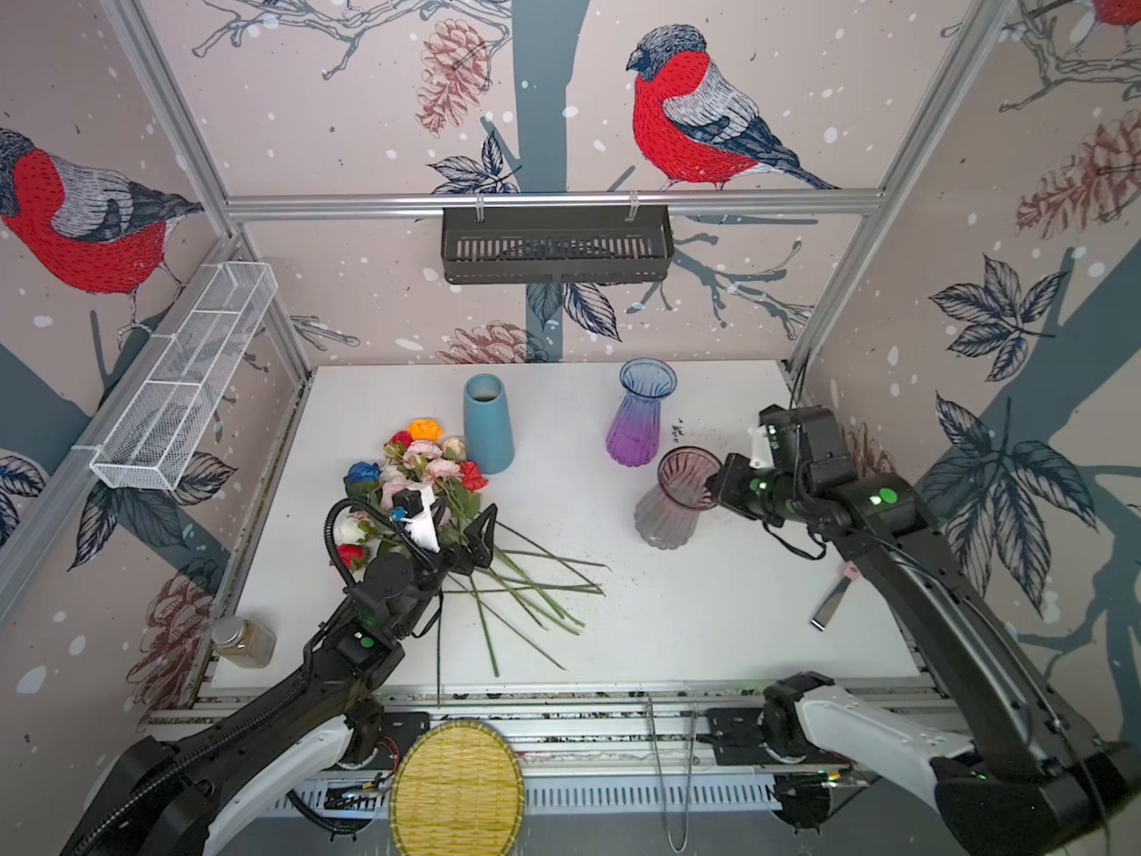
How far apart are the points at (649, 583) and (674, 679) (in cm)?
15.3
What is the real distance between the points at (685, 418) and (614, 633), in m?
0.50
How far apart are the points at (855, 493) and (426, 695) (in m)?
0.67
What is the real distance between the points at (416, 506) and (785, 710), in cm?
53.5
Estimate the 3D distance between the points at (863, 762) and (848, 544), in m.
0.26
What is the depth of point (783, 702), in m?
0.66
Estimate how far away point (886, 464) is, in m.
0.97
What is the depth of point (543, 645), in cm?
83.1
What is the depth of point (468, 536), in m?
0.70
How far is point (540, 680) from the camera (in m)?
0.80
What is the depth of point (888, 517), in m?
0.47
